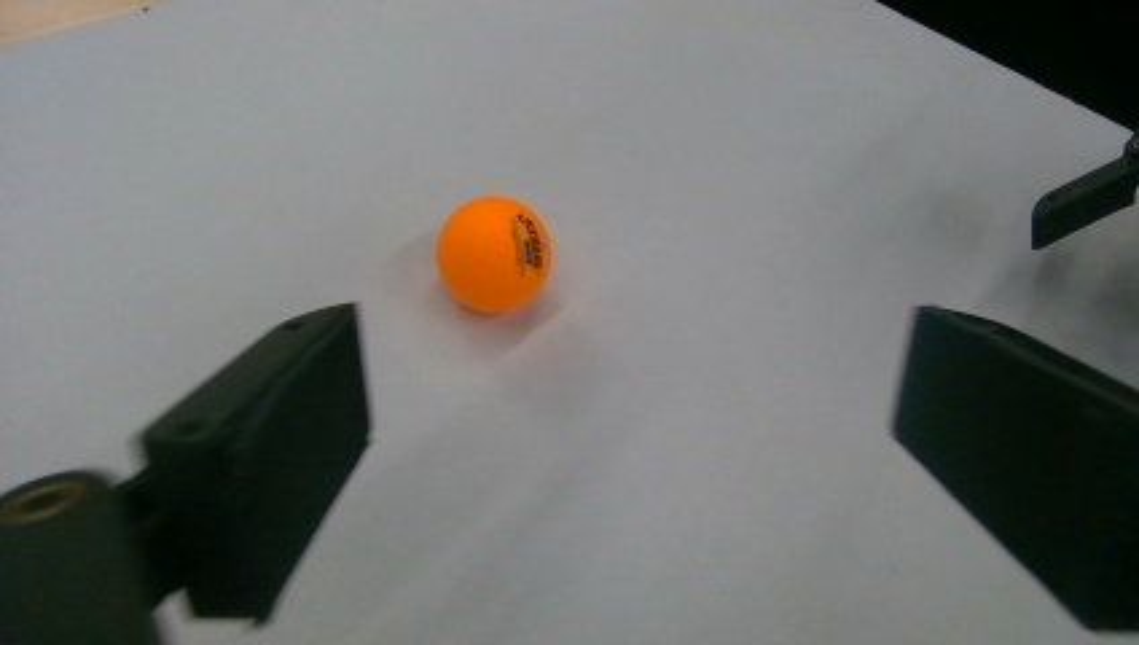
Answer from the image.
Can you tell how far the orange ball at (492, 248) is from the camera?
around 18.8 centimetres

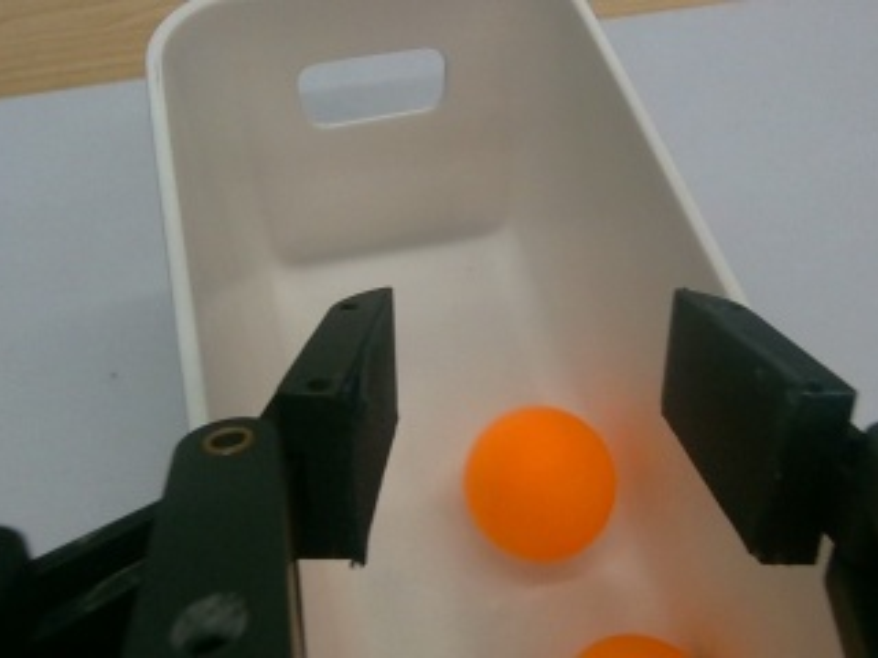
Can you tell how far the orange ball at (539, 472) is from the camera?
around 16.1 centimetres

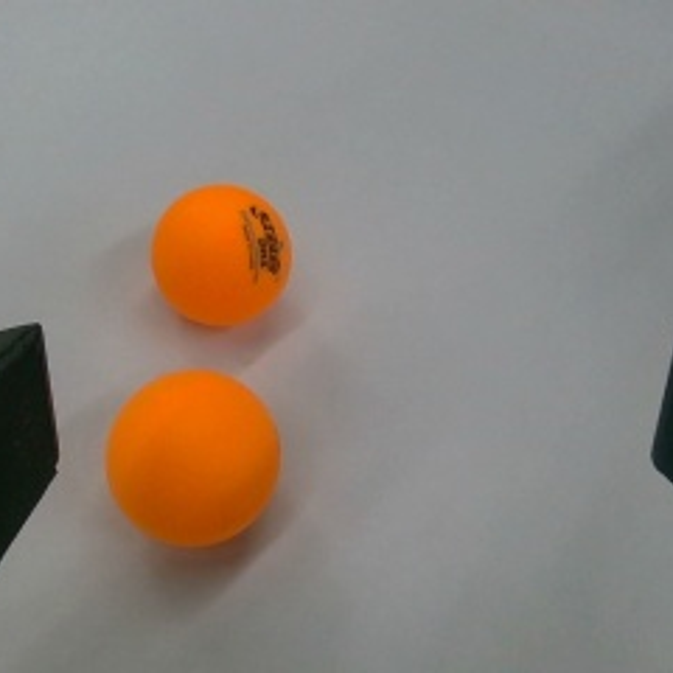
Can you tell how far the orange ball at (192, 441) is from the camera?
around 12.9 centimetres

